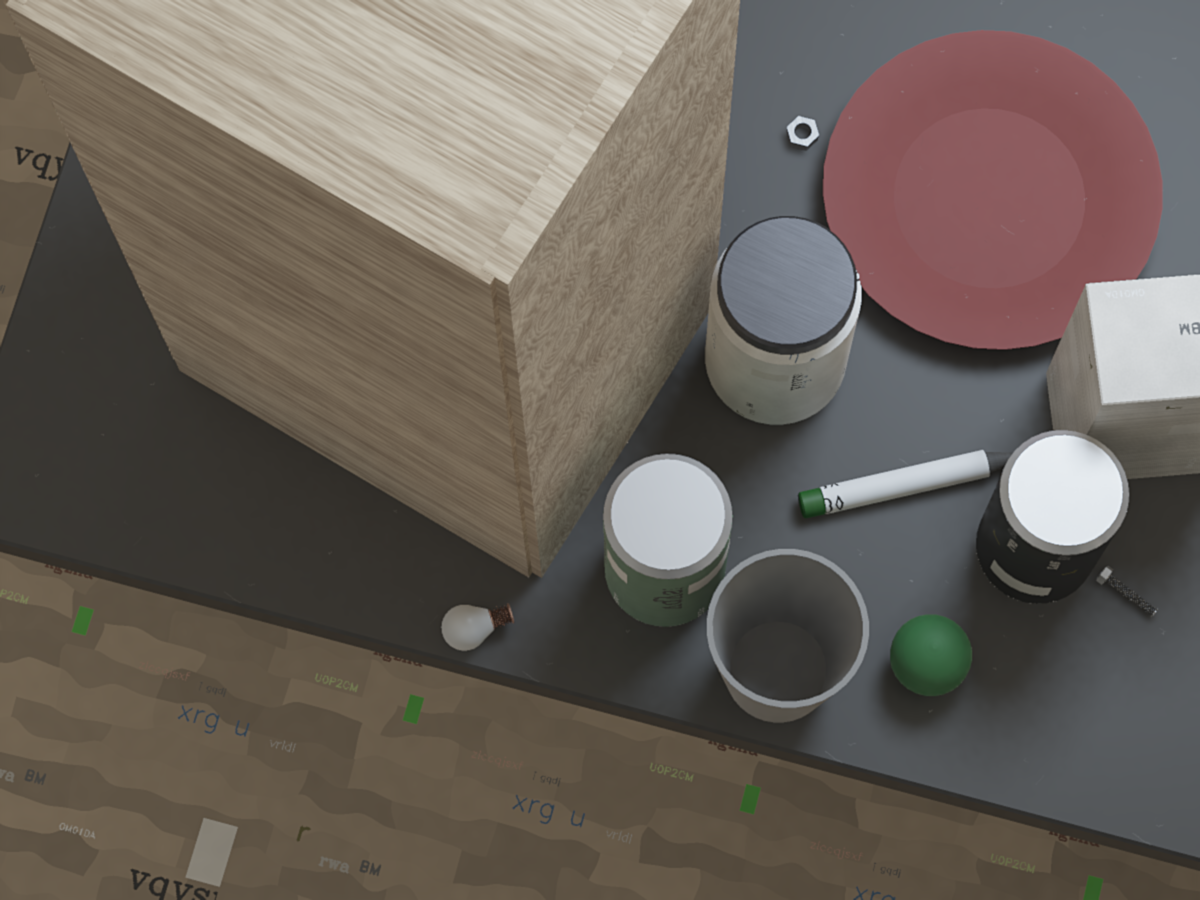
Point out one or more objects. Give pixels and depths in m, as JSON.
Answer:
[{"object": "nut", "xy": [806, 125], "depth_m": 1.753}, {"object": "can", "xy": [1051, 516], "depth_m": 1.569}]

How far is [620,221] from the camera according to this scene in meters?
1.348

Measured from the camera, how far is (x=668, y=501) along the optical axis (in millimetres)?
1573

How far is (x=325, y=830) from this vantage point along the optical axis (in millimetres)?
2318

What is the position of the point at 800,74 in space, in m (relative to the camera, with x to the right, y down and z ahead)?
(0.115, -0.216, 1.767)

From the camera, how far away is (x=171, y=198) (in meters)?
1.374

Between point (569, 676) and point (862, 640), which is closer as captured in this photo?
point (862, 640)

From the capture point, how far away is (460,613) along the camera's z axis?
1659mm

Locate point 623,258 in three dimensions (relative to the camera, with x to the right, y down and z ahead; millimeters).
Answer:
(11, -87, 1401)

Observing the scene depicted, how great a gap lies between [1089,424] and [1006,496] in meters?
0.061

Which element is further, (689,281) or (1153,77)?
(1153,77)

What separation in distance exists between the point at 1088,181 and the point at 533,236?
0.616 metres

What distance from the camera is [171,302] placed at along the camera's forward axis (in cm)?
157.2

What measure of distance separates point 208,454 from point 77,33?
0.502 metres

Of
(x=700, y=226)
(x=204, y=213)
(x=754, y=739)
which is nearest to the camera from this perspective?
(x=204, y=213)

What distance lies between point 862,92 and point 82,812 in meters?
0.925

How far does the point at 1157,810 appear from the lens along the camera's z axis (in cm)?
165.1

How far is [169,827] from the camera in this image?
2.319m
